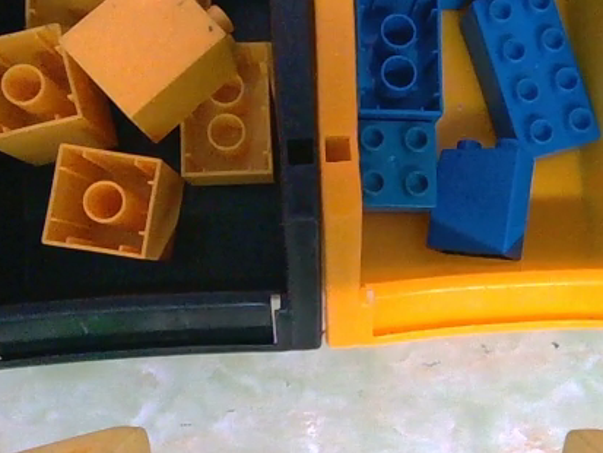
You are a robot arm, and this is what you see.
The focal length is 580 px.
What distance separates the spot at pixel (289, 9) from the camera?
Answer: The picture puts the spot at pixel (289, 9) at a depth of 15.5 cm.
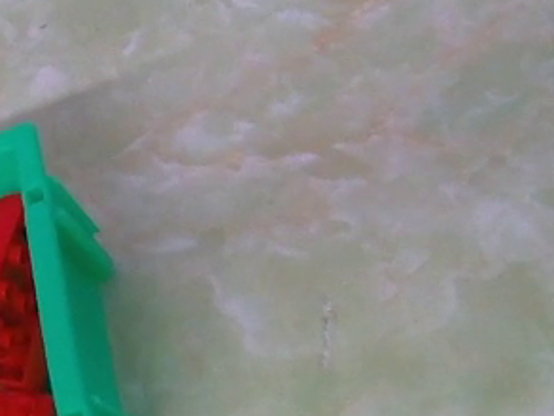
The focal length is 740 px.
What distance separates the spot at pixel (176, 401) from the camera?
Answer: The picture puts the spot at pixel (176, 401) at a depth of 30.6 cm.
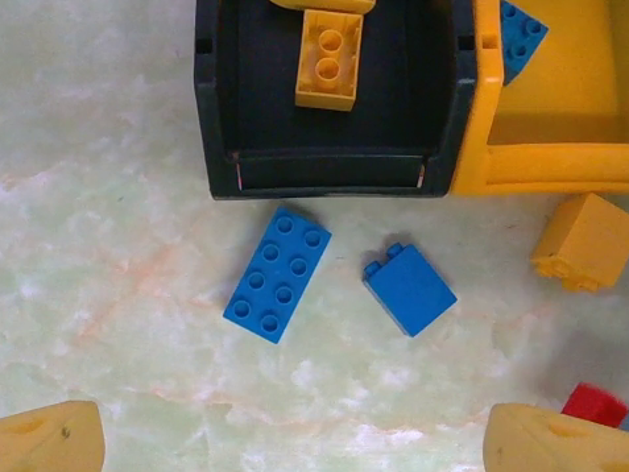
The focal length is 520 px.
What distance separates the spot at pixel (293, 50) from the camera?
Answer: The picture puts the spot at pixel (293, 50) at a depth of 29.8 cm.
